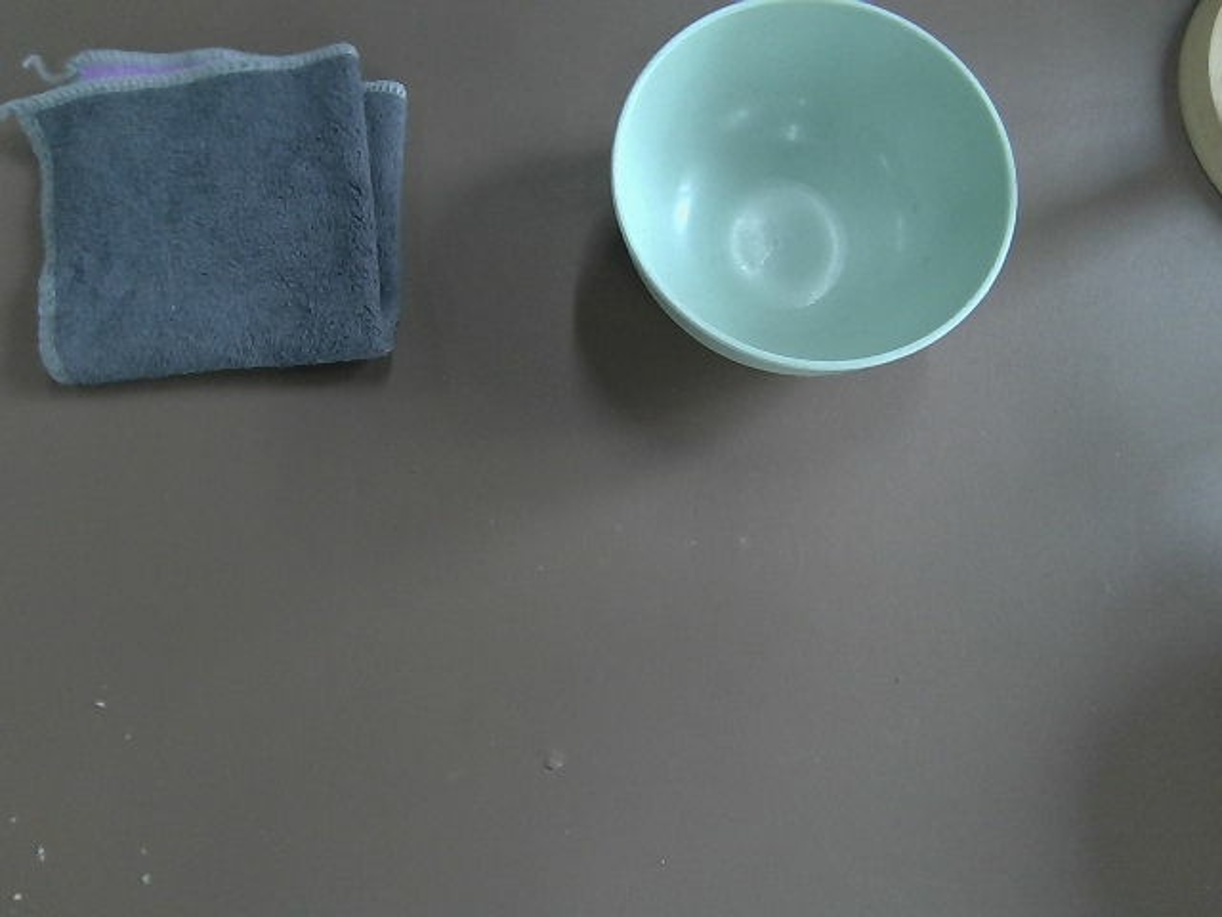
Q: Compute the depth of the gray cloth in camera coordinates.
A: 13.0 inches
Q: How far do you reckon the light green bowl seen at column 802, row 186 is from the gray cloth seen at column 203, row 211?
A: 8.9 inches
